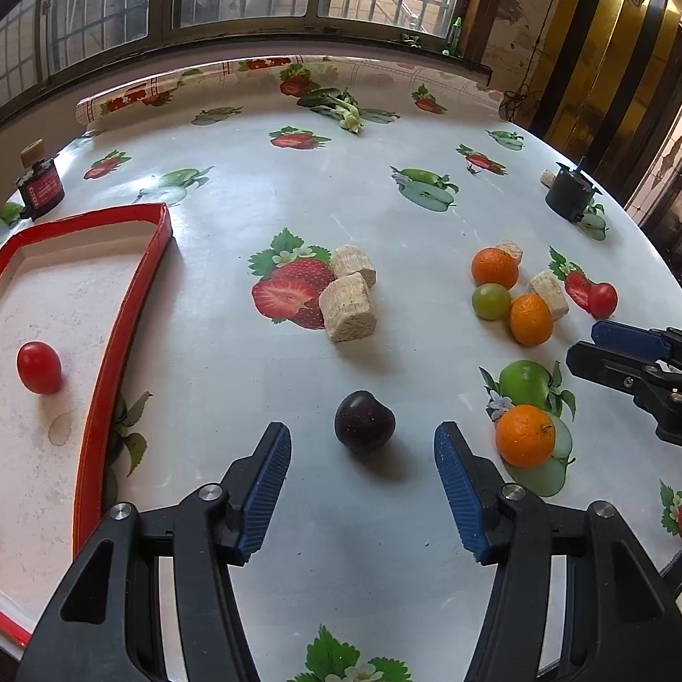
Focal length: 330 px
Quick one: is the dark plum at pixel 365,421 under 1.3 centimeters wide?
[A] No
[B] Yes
[A]

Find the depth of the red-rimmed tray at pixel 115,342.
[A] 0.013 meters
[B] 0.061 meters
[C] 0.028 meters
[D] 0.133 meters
[D]

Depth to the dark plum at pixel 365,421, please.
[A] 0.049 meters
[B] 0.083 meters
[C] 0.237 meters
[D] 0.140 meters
[D]

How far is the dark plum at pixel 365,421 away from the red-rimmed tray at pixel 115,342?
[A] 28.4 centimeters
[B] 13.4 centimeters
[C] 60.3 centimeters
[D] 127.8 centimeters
[B]

